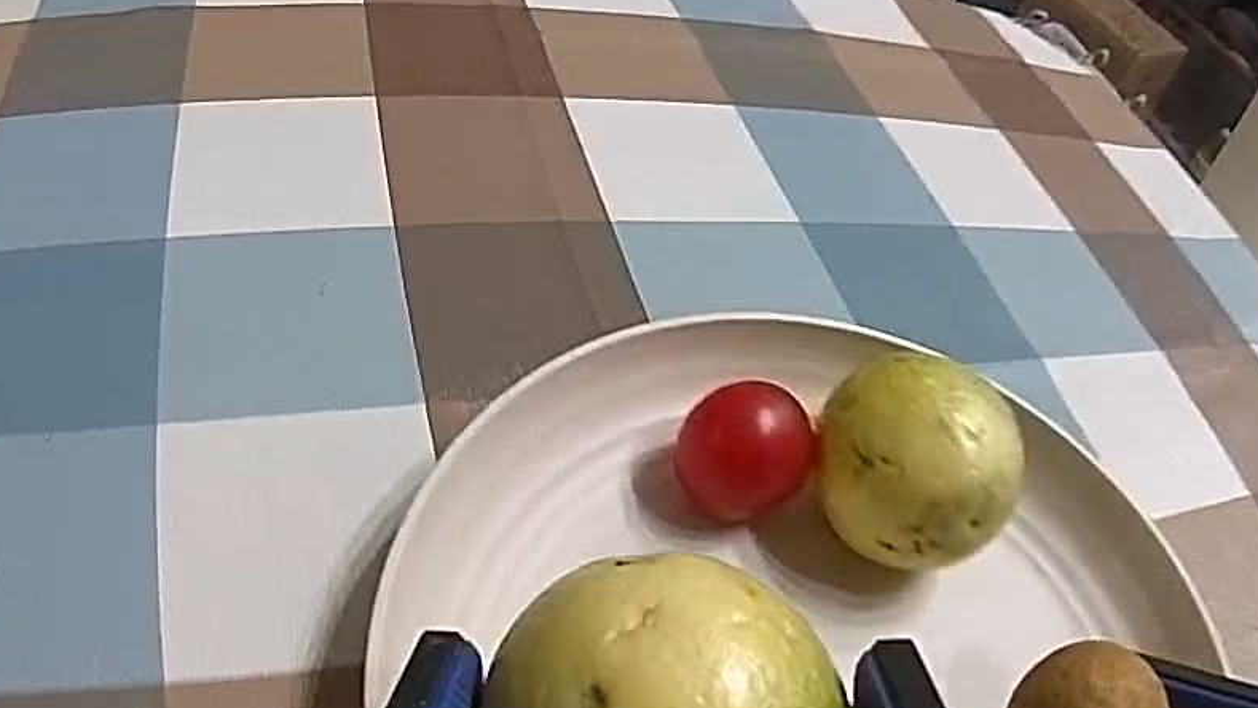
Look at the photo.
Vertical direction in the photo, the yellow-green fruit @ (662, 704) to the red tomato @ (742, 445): up.
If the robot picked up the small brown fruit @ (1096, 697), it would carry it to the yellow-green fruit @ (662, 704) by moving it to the left in the frame.
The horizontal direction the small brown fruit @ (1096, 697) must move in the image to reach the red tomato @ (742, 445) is left.
